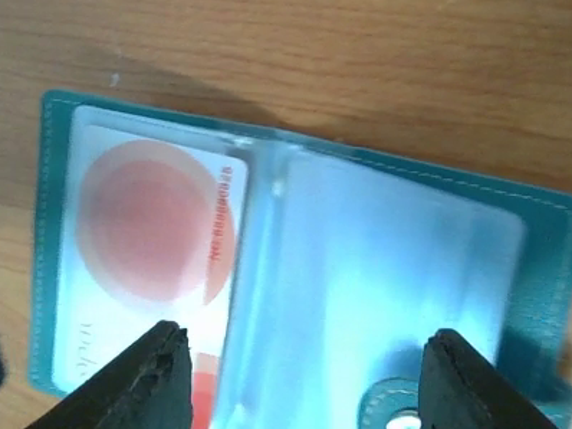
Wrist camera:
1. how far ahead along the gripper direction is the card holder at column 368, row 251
To be level with the card holder at column 368, row 251, the gripper must still advance 1.5 inches.
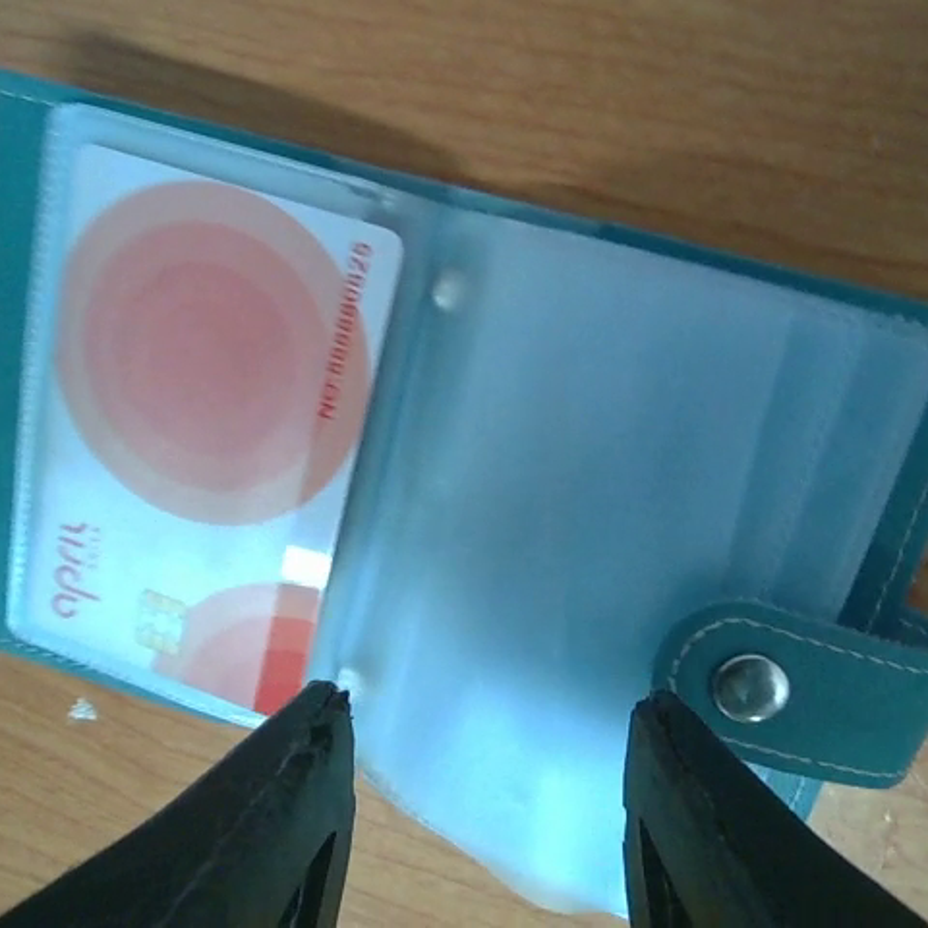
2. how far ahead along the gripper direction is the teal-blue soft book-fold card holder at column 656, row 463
To be level with the teal-blue soft book-fold card holder at column 656, row 463, the gripper must still advance 1.0 inches.
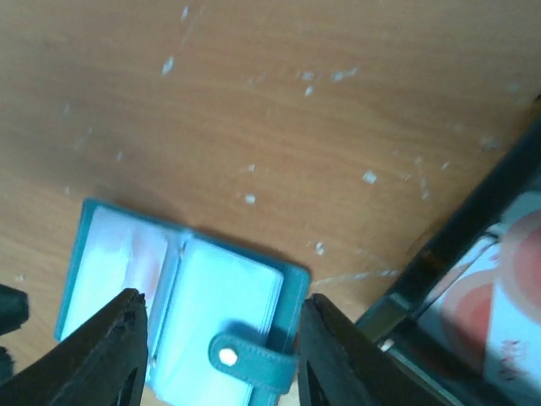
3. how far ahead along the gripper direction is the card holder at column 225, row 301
To be level with the card holder at column 225, row 301, the gripper must still advance 3.6 inches.
